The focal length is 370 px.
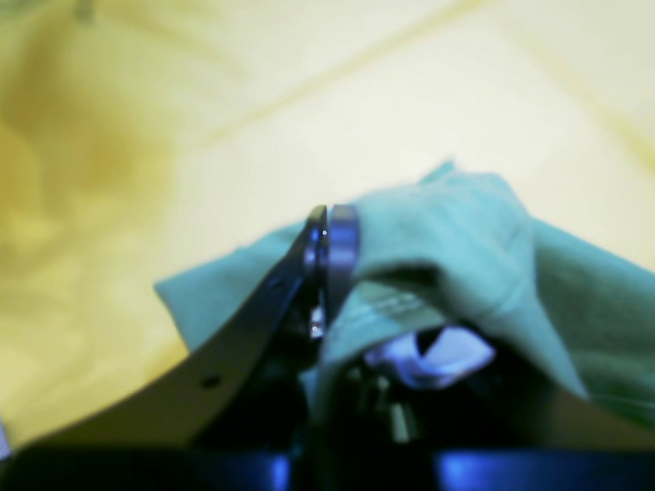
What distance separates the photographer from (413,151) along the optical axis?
0.236 metres

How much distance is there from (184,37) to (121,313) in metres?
0.189

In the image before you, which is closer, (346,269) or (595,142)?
(346,269)

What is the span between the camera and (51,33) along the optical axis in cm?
26.7

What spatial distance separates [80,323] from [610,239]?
0.308 m

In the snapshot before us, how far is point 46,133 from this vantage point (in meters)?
0.244

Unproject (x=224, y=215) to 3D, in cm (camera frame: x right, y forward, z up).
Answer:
(-6.0, 22.6, 1.8)

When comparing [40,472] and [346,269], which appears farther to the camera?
[346,269]

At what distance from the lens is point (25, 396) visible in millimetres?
198

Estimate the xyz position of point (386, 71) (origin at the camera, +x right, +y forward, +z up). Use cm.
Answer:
(4.1, 25.4, 11.9)

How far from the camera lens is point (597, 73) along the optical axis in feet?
0.827

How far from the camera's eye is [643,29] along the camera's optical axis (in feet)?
0.868

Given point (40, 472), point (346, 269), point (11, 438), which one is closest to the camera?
point (40, 472)

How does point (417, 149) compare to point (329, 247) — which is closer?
point (329, 247)

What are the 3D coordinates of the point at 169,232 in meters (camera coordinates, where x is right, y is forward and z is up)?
(-0.091, 0.223, 0.008)

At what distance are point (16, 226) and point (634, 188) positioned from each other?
1.236ft

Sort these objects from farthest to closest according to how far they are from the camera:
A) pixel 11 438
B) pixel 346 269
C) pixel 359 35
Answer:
pixel 359 35
pixel 11 438
pixel 346 269

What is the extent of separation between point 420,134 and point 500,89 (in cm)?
6.8

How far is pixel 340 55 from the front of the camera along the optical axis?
25.8 cm

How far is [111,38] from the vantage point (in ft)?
0.867

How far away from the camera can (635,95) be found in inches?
9.72

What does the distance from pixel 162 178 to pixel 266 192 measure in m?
0.064

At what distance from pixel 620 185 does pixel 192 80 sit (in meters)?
0.287
